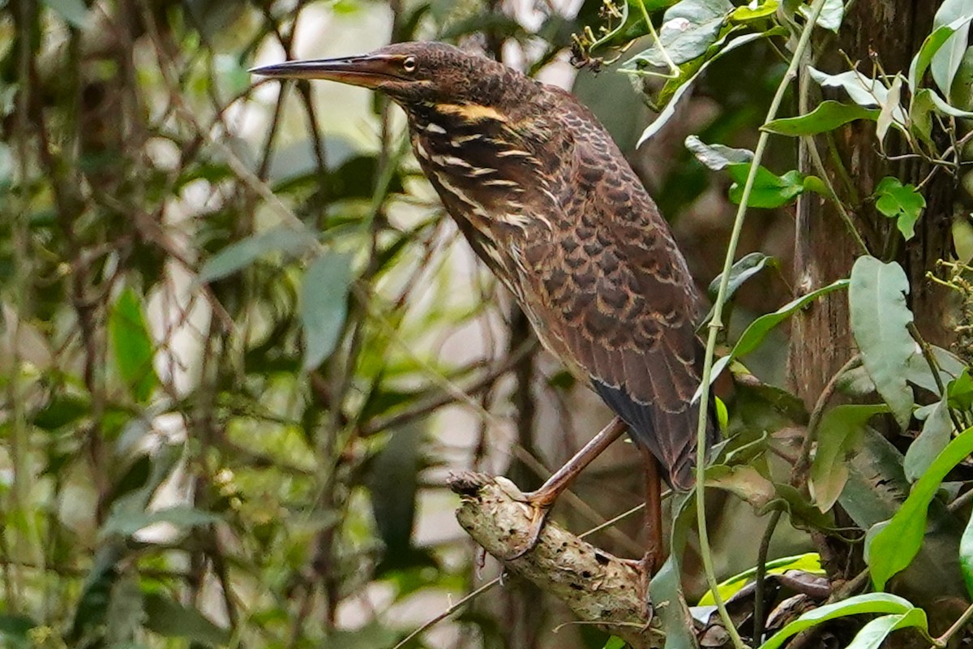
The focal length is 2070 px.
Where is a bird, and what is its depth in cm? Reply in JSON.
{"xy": [555, 244], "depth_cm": 135.6}
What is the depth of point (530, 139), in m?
1.364
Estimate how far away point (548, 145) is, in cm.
136.9
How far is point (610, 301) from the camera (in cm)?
134.9
